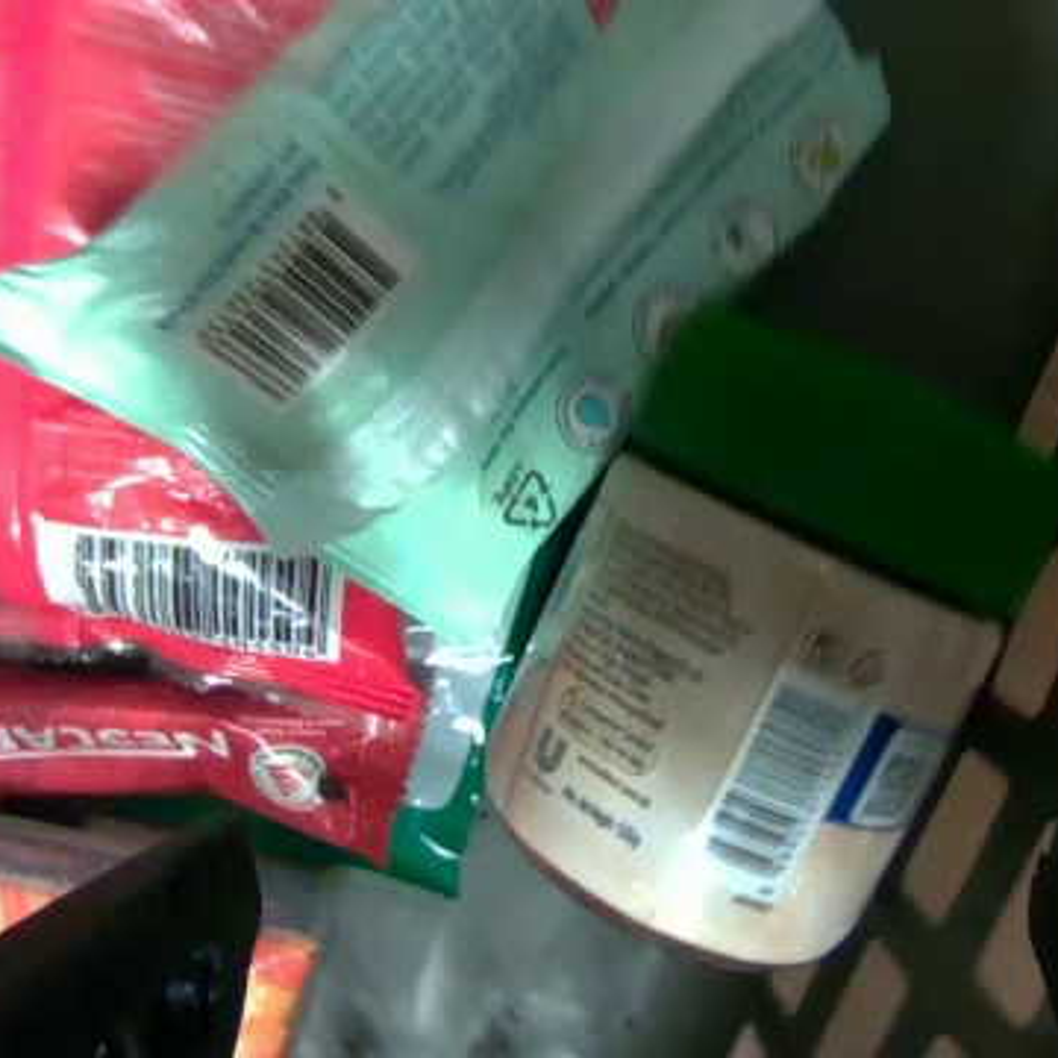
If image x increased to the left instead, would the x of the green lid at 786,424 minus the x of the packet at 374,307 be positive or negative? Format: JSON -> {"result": "negative"}
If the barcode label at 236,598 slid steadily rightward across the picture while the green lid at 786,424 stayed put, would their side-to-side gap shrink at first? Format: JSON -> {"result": "yes"}
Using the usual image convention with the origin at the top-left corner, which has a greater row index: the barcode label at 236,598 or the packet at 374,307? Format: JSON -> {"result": "the barcode label"}
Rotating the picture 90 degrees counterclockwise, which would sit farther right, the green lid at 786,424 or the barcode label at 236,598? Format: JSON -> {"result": "the barcode label"}
